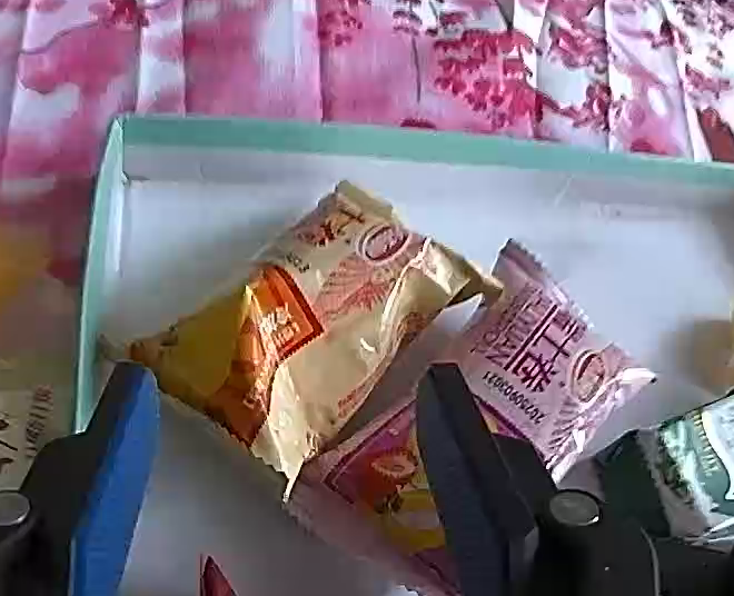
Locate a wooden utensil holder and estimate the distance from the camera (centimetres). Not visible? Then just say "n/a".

n/a

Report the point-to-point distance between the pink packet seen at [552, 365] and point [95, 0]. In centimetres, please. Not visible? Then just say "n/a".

around 22.3 cm

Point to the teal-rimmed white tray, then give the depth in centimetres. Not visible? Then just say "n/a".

[396, 148], 22.2 cm

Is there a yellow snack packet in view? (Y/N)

Y

